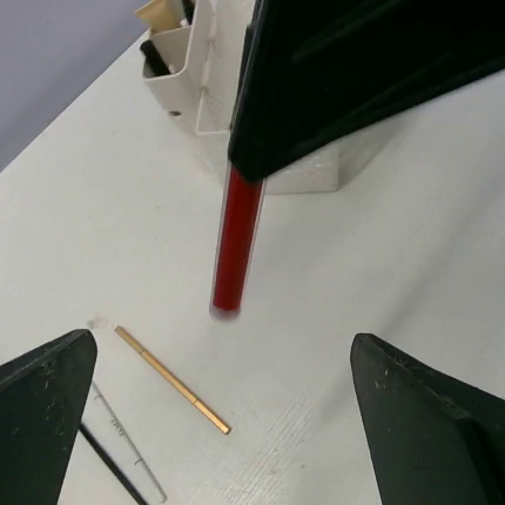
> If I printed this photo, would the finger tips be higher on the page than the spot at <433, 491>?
yes
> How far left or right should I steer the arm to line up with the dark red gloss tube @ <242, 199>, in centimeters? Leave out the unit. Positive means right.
0.6
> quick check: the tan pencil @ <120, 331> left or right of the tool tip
left
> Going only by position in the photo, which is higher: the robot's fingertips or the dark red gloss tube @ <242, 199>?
the dark red gloss tube @ <242, 199>
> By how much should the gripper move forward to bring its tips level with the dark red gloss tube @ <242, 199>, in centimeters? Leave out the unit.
3.0
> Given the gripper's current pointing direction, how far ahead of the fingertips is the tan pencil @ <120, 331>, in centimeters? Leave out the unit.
17.1
